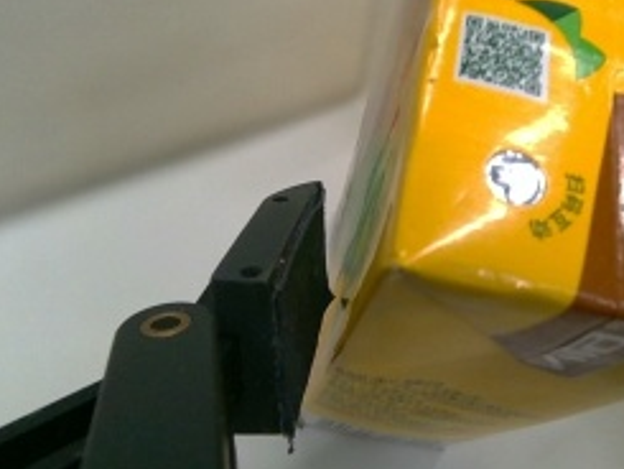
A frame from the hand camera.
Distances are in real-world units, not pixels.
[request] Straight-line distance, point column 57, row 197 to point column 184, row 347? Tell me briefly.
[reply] Around 4.2 inches.
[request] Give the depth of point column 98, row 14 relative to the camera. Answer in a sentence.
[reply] It's 4.9 inches away.
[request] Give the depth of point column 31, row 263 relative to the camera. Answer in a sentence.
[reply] Its depth is about 6.0 inches.
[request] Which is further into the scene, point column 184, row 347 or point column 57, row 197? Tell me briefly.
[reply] point column 57, row 197
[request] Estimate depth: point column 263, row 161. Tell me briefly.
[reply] Close to 6.8 inches.
